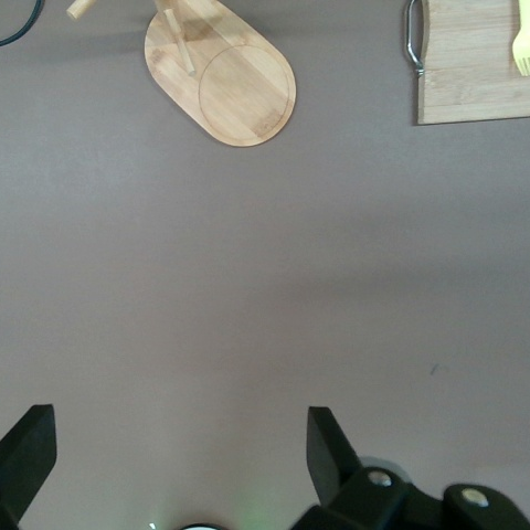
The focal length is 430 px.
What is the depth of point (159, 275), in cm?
62.5
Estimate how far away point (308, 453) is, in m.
0.150
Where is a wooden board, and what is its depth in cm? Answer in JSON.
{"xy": [240, 93], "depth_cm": 56.6}
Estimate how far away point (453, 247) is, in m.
0.609
